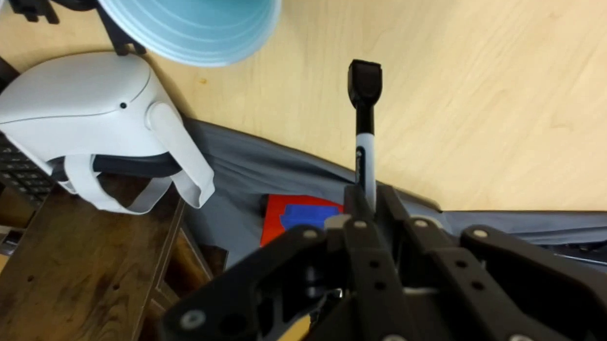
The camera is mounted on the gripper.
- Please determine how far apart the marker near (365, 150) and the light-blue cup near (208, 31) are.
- 12.5 cm
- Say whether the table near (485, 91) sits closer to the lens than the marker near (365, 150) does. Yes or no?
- no
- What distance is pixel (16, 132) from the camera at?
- 33.3 cm
